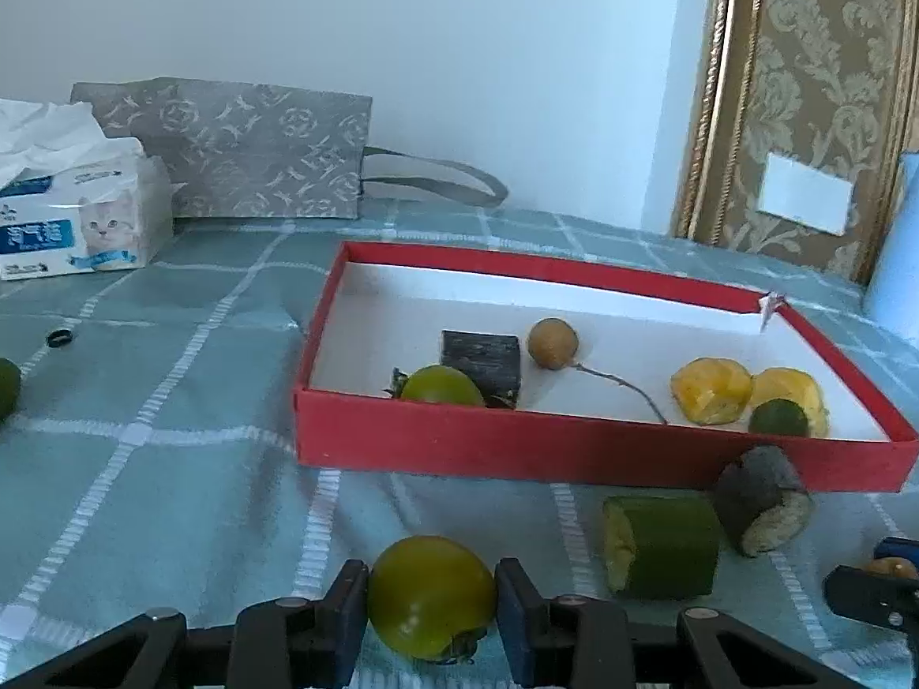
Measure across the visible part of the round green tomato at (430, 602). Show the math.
Real size ≈ 3.1 cm
Endpoints: (421, 659), (441, 537)
Apparent size = √((441 - 421)² + (659 - 537)²) = 124 px
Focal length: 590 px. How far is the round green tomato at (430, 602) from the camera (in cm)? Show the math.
Depth = focal length × real size / apparent size = 590 × 3.1 / 124 = 14.8 cm
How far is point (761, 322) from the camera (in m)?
0.397
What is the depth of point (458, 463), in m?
0.226
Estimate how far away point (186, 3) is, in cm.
62.0
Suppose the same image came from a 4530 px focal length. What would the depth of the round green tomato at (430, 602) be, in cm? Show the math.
Depth = focal length × real size / apparent size = 4530 × 3.1 / 124 = 113.2 cm
